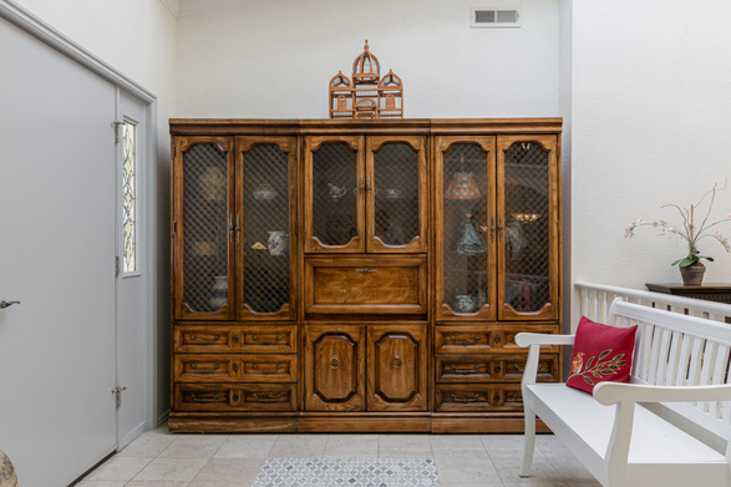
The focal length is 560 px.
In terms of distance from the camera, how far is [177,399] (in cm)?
342

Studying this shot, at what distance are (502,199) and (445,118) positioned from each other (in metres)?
0.63

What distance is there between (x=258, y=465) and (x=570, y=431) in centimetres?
162

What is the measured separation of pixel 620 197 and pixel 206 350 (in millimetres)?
2770

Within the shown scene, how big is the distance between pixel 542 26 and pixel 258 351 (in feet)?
9.56

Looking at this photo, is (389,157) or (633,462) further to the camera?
(389,157)

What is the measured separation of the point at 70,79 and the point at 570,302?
306 centimetres

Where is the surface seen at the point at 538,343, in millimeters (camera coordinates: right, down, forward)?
(866, 501, 2771)

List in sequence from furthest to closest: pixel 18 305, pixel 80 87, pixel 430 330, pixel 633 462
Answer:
pixel 430 330 > pixel 80 87 > pixel 18 305 > pixel 633 462

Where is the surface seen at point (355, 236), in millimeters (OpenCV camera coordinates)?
(-61, -43, 3436)

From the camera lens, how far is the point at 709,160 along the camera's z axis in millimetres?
3489

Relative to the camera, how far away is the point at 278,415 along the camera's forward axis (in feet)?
11.2

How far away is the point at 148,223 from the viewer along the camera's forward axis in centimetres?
348

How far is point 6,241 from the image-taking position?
220cm

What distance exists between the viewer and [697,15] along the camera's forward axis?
139 inches

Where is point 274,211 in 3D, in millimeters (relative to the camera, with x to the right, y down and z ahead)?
(-567, -199, 3477)

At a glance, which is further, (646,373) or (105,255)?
(105,255)

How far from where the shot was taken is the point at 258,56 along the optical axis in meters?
3.99

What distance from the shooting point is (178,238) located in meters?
3.44

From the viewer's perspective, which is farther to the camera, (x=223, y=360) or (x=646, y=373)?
(x=223, y=360)

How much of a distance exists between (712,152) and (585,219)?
88 cm

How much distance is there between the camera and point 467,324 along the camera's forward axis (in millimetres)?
3416

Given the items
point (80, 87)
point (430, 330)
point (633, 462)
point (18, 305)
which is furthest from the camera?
point (430, 330)
